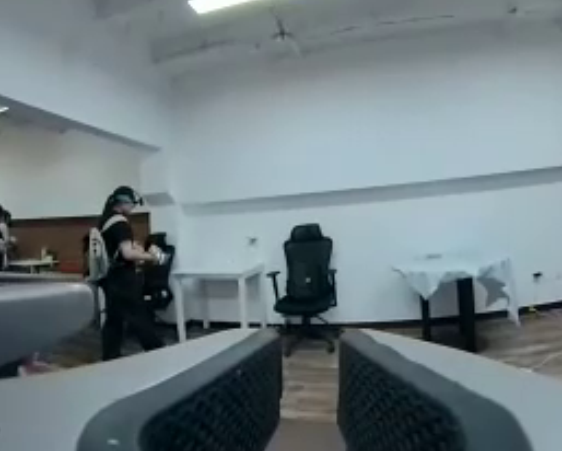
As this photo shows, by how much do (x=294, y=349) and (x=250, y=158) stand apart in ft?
7.067

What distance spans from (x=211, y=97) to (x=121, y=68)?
46.40 inches

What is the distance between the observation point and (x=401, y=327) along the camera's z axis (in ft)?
11.071

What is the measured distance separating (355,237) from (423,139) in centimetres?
129.2

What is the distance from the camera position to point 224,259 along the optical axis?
406.9cm

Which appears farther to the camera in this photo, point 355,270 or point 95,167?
point 95,167

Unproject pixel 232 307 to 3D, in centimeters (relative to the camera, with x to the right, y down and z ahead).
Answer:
(-58.4, 100.0, 406.8)

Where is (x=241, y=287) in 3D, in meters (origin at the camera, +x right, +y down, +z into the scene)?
(-0.396, 0.631, 3.386)

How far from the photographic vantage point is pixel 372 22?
298.7 cm

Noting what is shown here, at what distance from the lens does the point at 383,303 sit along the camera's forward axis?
11.397 feet

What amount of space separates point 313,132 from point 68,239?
4.211m

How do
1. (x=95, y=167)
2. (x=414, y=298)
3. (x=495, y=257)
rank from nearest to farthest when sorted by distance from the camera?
(x=495, y=257) < (x=414, y=298) < (x=95, y=167)

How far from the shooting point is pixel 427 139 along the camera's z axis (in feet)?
10.630

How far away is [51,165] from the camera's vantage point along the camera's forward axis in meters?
5.087

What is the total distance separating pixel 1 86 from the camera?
1992 millimetres

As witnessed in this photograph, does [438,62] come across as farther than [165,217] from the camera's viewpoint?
No

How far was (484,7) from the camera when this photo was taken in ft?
8.558

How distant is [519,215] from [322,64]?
9.121 ft

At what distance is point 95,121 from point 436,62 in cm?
367.6

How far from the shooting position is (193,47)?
354.7 cm

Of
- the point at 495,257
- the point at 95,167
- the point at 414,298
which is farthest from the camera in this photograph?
the point at 95,167

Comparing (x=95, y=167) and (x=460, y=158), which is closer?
(x=460, y=158)

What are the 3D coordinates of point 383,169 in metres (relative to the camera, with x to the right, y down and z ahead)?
(1.097, -0.581, 3.405)
